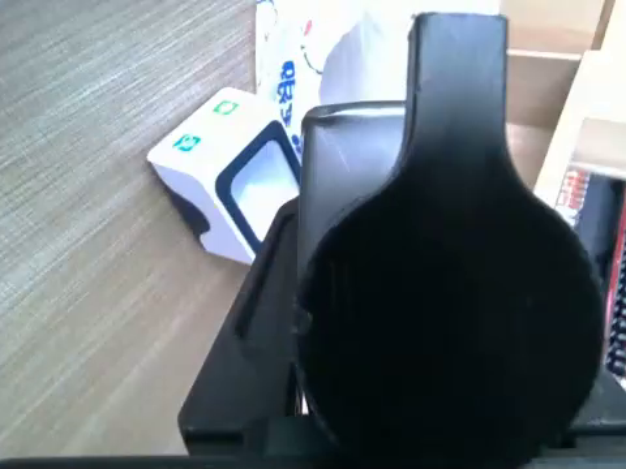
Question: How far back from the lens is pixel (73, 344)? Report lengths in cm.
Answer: 30.6 cm

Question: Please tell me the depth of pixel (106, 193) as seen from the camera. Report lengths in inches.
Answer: 11.7 in

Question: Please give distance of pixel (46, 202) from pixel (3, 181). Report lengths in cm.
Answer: 2.6 cm

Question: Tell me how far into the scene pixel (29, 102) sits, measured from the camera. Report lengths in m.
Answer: 0.243 m

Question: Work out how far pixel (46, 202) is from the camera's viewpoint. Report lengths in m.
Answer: 0.265 m

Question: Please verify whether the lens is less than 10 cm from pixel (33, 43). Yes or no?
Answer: No

